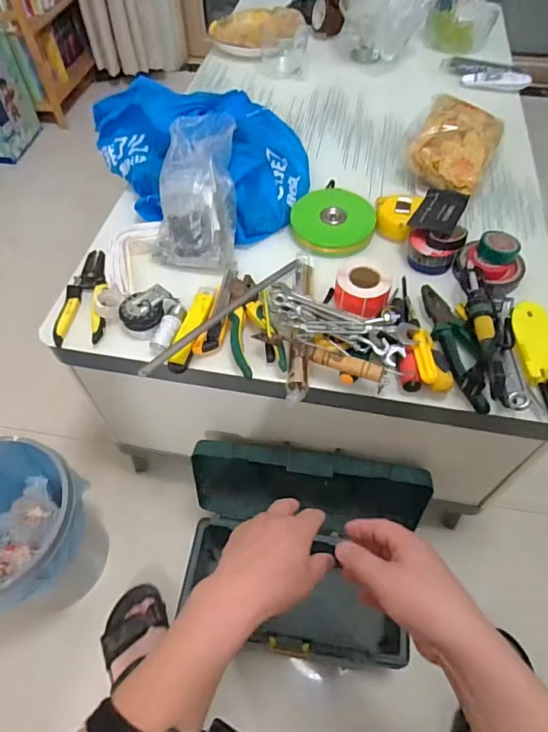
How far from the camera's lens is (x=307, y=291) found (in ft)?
2.081

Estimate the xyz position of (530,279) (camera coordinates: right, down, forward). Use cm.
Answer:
(37.7, -12.7, 68.8)

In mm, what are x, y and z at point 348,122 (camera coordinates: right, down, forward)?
(145, -473, 911)

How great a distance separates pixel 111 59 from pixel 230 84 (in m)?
1.119

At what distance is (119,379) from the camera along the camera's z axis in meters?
0.851

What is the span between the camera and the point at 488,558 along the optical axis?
87.2 centimetres

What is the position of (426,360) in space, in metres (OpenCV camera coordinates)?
(0.176, -0.007, 0.543)

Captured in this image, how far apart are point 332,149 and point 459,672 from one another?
0.810m

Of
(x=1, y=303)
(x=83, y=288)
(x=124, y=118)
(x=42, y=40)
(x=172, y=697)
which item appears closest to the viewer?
(x=172, y=697)

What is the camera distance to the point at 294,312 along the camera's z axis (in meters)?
0.575

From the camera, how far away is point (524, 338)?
58.3cm

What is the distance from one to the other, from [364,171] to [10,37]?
1.382 m

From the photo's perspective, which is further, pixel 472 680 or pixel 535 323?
pixel 535 323

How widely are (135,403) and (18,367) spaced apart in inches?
21.85

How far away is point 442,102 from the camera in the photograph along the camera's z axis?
31.42 inches

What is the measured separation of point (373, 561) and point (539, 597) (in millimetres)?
650

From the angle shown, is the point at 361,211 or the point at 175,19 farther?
the point at 175,19

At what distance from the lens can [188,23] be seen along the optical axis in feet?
6.250

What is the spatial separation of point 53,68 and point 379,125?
140.2 cm

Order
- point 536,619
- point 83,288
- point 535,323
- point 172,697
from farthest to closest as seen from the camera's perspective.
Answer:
point 536,619 → point 83,288 → point 535,323 → point 172,697

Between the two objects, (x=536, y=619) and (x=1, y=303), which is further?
(x=1, y=303)

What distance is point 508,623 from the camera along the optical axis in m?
0.835

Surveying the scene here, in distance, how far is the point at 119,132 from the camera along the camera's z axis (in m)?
0.765
